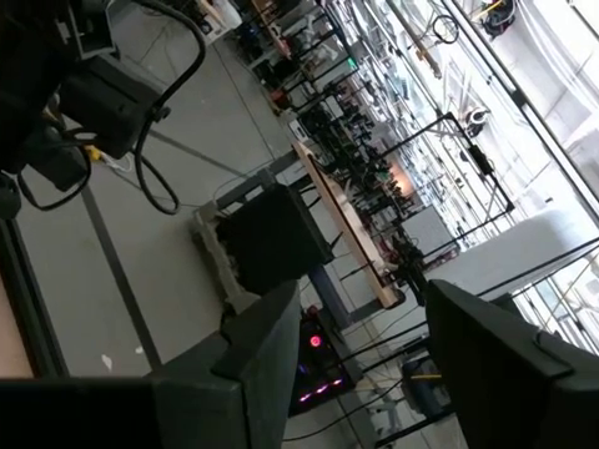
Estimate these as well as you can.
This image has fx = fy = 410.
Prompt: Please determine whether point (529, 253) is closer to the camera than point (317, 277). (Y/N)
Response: N

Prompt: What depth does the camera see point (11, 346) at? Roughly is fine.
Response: The z-distance from the camera to point (11, 346) is 0.4 meters.

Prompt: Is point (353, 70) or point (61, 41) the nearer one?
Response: The nearer to the camera, of point (353, 70) and point (61, 41), is point (61, 41).

